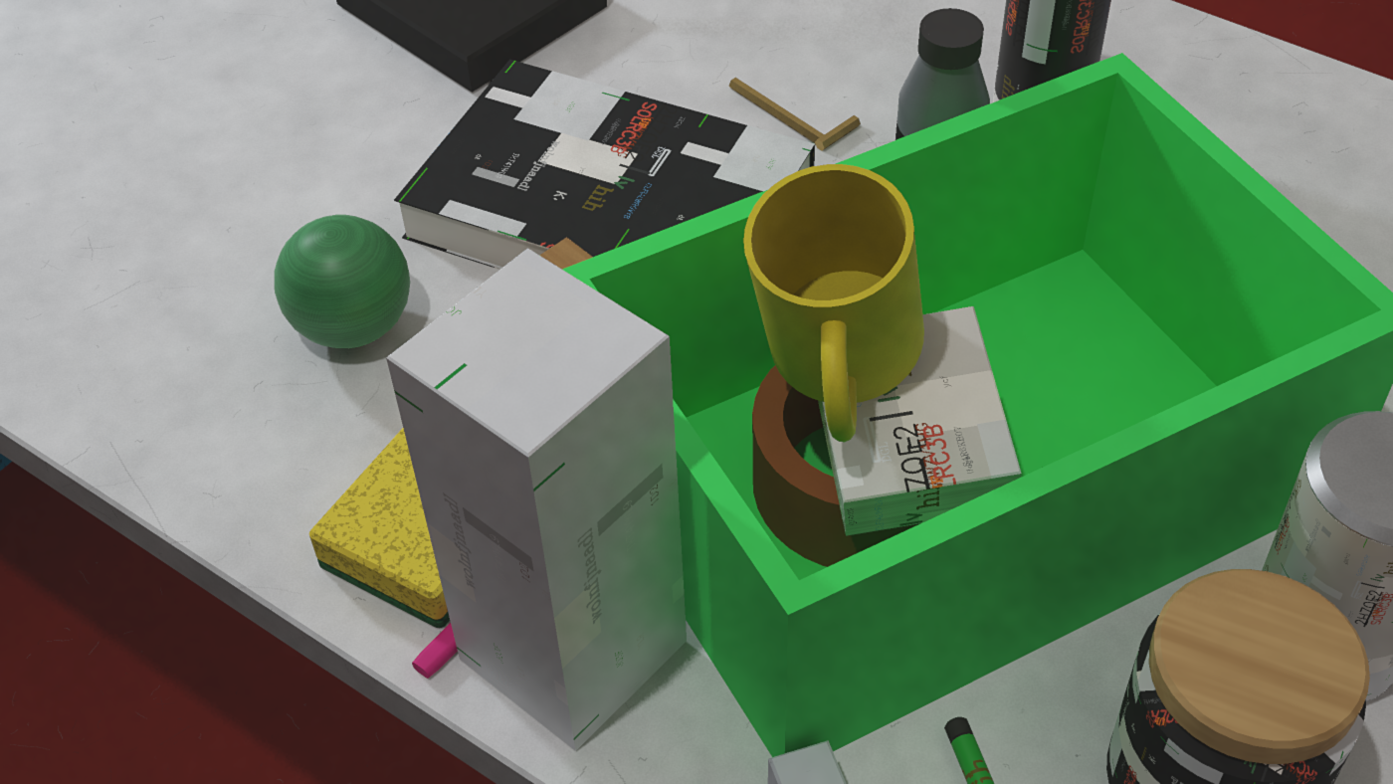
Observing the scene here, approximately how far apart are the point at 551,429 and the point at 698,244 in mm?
198

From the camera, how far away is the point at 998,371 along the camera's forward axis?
2.796 feet

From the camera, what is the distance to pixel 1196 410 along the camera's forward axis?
681mm

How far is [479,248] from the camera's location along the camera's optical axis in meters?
0.909

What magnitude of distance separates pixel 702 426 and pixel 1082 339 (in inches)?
7.76

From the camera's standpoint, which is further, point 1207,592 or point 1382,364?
point 1382,364

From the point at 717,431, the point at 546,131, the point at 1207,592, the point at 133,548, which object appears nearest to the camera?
the point at 1207,592

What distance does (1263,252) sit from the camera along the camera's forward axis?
30.30 inches

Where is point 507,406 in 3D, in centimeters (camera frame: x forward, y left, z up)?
(58.8, 6.4, -0.5)

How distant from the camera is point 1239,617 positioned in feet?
2.102

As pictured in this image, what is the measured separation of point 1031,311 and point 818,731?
279 millimetres

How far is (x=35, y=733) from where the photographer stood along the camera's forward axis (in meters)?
1.423

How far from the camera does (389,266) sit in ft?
2.768

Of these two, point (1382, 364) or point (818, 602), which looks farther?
point (1382, 364)

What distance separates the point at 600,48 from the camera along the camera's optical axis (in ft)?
3.388

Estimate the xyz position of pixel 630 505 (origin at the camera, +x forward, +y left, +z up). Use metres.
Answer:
(0.650, 0.025, -0.043)

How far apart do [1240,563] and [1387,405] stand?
12.8cm
